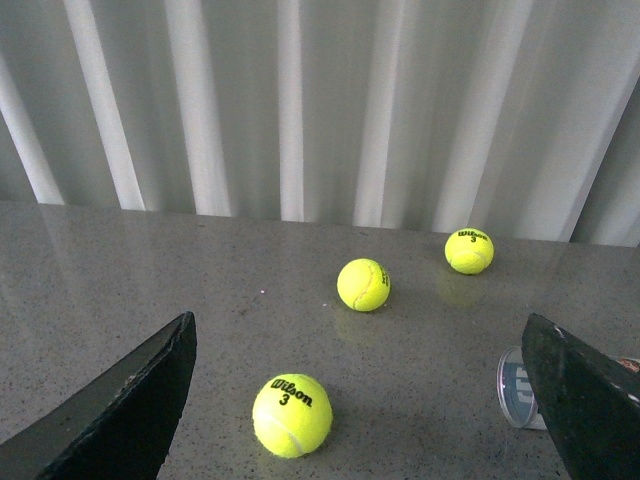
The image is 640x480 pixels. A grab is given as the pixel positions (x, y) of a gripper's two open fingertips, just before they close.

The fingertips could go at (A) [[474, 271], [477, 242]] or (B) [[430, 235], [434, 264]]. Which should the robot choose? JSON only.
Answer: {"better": "A", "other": "misses"}

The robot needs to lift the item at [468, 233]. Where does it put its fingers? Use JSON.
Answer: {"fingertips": [[442, 249], [496, 258]]}

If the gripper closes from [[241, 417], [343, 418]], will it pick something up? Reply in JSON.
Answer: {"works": true}

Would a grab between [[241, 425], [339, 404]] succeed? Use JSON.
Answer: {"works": true}

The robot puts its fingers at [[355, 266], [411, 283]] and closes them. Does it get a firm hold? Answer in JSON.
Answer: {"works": false, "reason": "misses"}

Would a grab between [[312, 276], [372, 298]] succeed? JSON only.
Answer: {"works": false, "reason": "slips"}

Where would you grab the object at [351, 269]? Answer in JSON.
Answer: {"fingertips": [[335, 292], [393, 283]]}

